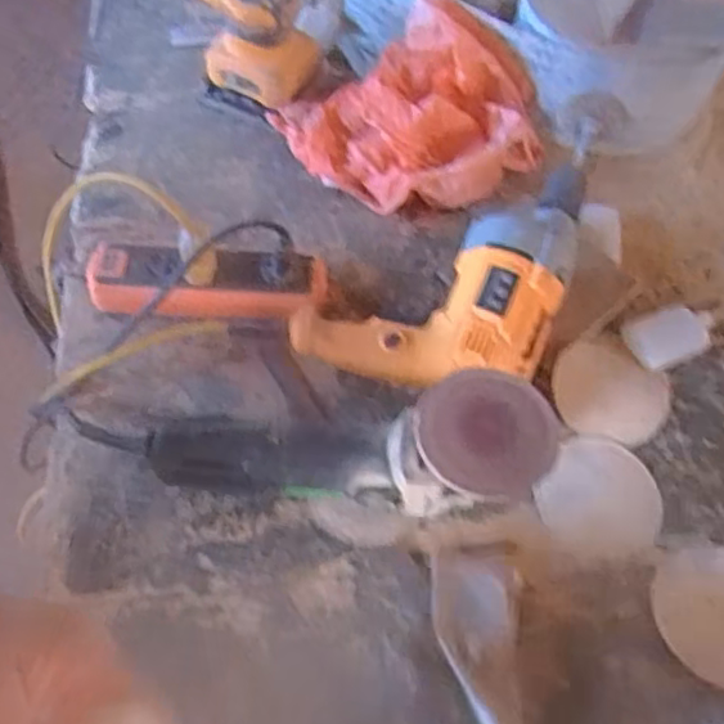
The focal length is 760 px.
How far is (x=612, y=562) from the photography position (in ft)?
1.928

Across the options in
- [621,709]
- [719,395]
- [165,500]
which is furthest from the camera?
[719,395]

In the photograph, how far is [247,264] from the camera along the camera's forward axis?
672 mm

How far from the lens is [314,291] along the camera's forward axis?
67.8 cm

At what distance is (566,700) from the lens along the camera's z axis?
54.1cm

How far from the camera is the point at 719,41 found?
2.254 ft

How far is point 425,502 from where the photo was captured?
54.9cm

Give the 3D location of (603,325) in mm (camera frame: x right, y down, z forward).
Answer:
(212, -35, 675)

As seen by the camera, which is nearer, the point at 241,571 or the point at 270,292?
the point at 241,571

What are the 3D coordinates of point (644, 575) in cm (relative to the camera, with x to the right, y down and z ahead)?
(20.7, 15.3, 58.3)

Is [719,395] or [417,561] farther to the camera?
[719,395]

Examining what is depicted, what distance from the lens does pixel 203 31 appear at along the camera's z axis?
84.5 cm

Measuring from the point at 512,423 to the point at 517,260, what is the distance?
0.159m

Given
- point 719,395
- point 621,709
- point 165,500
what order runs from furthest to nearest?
point 719,395
point 165,500
point 621,709

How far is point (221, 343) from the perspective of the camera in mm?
662

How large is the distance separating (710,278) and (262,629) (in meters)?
0.506

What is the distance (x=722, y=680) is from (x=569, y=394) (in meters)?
0.226

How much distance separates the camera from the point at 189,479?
56.7 cm

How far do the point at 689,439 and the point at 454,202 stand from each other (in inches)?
11.38

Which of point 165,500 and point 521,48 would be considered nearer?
point 165,500

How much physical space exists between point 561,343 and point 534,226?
0.105 meters

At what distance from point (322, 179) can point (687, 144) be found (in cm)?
37.9

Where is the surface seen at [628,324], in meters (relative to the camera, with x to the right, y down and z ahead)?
(0.234, -0.036, 0.676)
